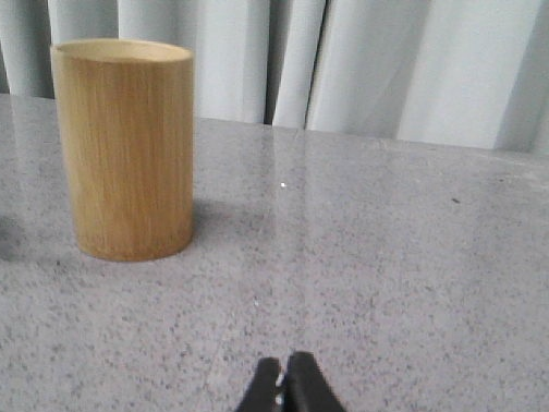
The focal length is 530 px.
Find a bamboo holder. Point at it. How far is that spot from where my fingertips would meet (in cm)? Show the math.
Where the fingertips would meet: at (297, 396), depth ≈ 11.7 cm
Bamboo holder: at (123, 148), depth ≈ 31.2 cm
Forward = object depth - fingertip depth = 31.2 - 11.7 = 19.5 cm
Right of the fingertips ≈ -9.6 cm
Down from the fingertips ≈ -9.0 cm
Distance = √(forward² + right² + down²) = √(19.5² + (-9.6)² + (-9.0)²) = 23.5 cm
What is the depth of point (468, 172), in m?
0.57
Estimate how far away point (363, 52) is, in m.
0.64
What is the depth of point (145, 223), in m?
0.34
